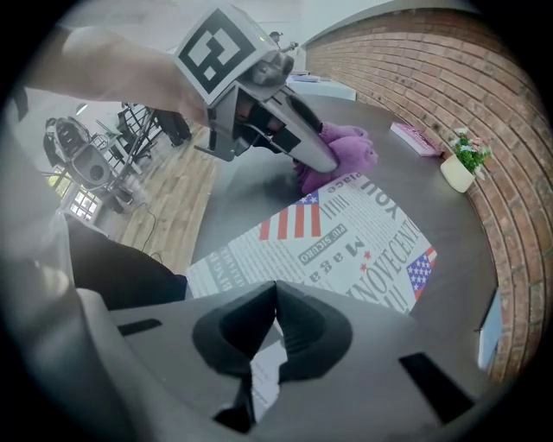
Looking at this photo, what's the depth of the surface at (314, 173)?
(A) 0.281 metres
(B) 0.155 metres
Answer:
B
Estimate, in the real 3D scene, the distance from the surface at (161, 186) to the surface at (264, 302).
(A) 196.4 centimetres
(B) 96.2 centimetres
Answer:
A
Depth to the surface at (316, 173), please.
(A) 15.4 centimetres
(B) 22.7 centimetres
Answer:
A
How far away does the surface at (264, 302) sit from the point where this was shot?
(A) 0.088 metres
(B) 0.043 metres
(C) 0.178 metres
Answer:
A
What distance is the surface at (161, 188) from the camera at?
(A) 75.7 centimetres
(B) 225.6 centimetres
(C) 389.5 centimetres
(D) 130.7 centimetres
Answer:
D
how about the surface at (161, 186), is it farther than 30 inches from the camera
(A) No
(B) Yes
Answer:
B
